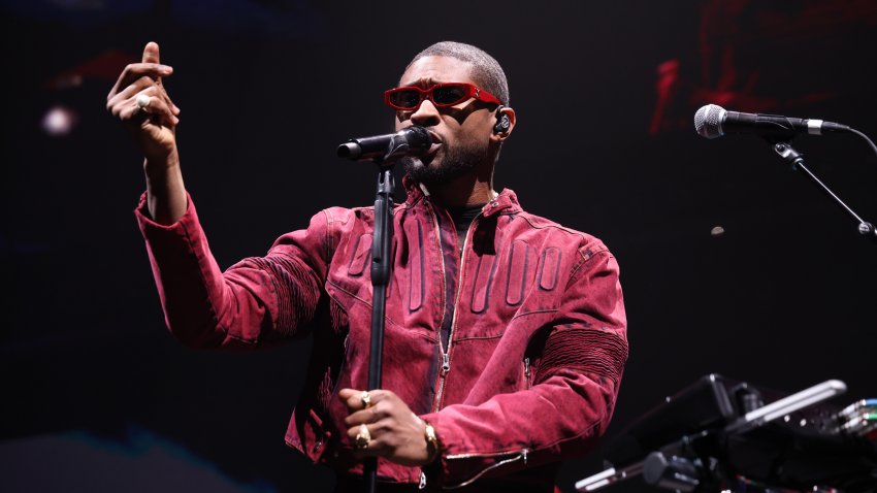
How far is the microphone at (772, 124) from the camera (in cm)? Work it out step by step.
Edges: (694, 126), (849, 127)
Physical span parallel to the image plane ≈ 23.8 cm
Span in the image = √((849 - 694)² + (127 - 126)²) = 155 px
Focal length ≈ 3250 px
Depth = focal length · physical span / span in the image = 3250 · 23.8 / 155 = 499.0 cm
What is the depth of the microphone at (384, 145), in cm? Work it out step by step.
Edges: (338, 156), (432, 135)
Physical span parallel to the image plane ≈ 13.7 cm
Span in the image = √((432 - 338)² + (156 - 135)²) = 96 px
Depth = focal length · physical span / span in the image = 3250 · 13.7 / 96 = 463.8 cm
